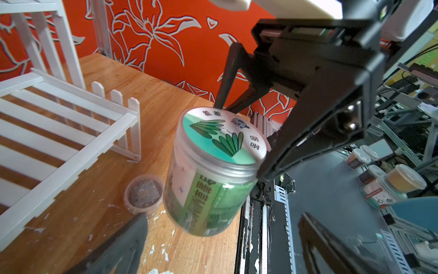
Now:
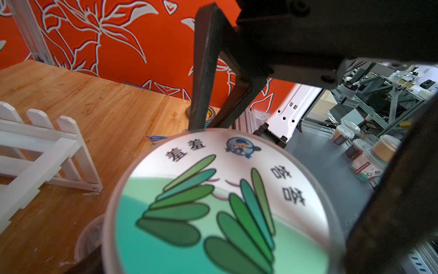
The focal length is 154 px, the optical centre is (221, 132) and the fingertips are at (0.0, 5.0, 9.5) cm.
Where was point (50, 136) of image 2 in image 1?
[120, 111]
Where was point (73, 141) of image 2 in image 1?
[134, 116]
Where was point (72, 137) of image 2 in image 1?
[134, 113]
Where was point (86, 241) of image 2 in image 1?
[131, 191]
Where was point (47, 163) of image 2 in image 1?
[119, 128]
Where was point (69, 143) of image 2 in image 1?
[132, 117]
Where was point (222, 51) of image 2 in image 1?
[241, 68]
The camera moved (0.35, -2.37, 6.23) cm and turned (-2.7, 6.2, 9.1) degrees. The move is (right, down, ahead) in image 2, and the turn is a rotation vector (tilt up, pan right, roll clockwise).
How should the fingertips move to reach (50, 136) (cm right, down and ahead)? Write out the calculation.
In image 1: (120, 111)
Lens distortion: small
Without the rotation = (120, 111) rotated by (2.7, -6.2, -9.1) degrees = (91, 121)
Shift in x = 91 - 50 = 41 px
Pixels from centre = 91 - 221 = -130 px
Depth = (focal length * move right - pixels from centre * move ahead) / shift = (154 * 0.35 - (-130) * 6.23) / 41 = (53.9 - (-809.9)) / 41 = 863.8 / 41 = 21.1 cm
Right of the camera ≈ -23.6 cm
Down from the camera ≈ 0.6 cm
Offset = (right, down, depth) - fingertips = (-23.6, 0.6, 21.1) - (0.0, 5.0, 9.5) = (-23.6, -4.4, 11.6) cm
Between the fingers? no
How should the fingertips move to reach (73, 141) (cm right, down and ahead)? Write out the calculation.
In image 1: (134, 116)
Lens distortion: small
Without the rotation = (134, 116) rotated by (2.7, -6.2, -9.1) degrees = (108, 124)
Shift in x = 108 - 73 = 35 px
Pixels from centre = 108 - 221 = -113 px
Depth = (focal length * move right - pixels from centre * move ahead) / shift = (154 * 0.35 - (-113) * 6.23) / 35 = (53.9 - (-703.99)) / 35 = 757.89 / 35 = 21.7 cm
Right of the camera ≈ -21.0 cm
Down from the camera ≈ 1.2 cm
Offset = (right, down, depth) - fingertips = (-21.0, 1.2, 21.7) - (0.0, 5.0, 9.5) = (-21.0, -3.8, 12.2) cm
Between the fingers? no
